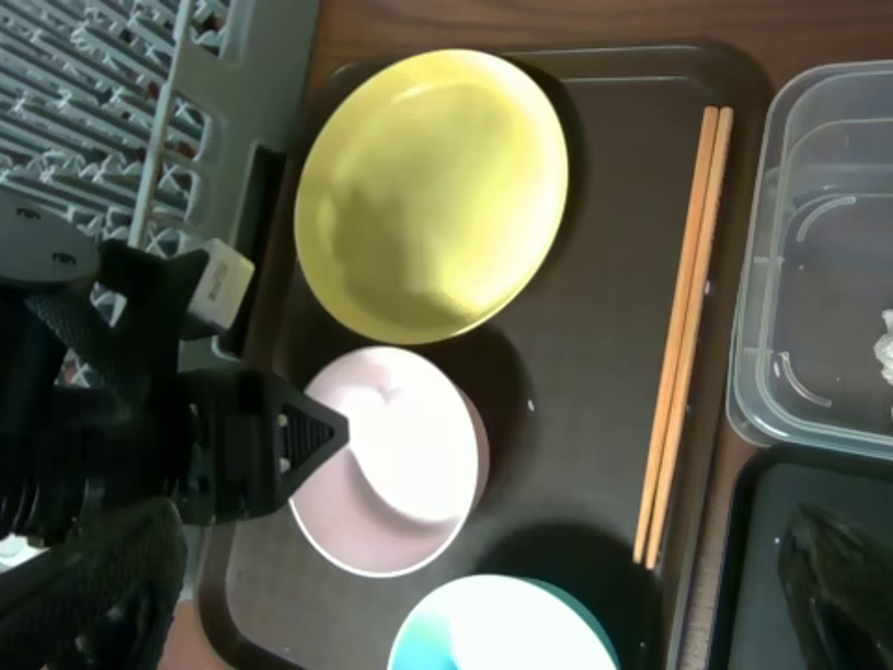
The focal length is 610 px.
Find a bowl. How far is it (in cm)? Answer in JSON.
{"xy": [382, 503], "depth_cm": 36.3}
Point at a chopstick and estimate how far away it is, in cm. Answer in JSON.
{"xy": [709, 164], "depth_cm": 31.6}
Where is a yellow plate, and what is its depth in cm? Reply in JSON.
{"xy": [432, 187], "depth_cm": 38.5}
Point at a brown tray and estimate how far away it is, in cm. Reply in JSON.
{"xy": [557, 365], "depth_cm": 33.6}
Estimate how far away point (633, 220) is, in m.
0.33
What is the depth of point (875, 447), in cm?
26.2
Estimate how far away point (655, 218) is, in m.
0.33
